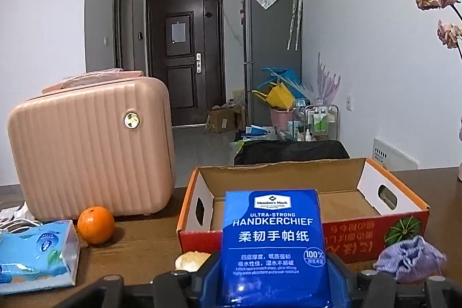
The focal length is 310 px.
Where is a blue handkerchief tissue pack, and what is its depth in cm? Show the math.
Pixel: (273, 250)
Endpoints: (221, 260), (325, 257)
Span in pixels = sqrt((325 - 221)**2 + (260 - 257)**2) = 104 px
True span ~ 4.8 cm
Depth = focal length * true span / span in pixels = 310 * 4.8 / 104 = 14.3 cm
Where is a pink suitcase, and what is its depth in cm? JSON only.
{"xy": [91, 151], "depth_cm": 44.2}
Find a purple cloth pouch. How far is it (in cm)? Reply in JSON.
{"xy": [412, 258], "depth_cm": 25.8}
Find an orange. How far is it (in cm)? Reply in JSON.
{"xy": [96, 224], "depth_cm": 41.9}
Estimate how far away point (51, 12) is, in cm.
186.2
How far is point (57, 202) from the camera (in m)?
0.46
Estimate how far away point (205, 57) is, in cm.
436.8
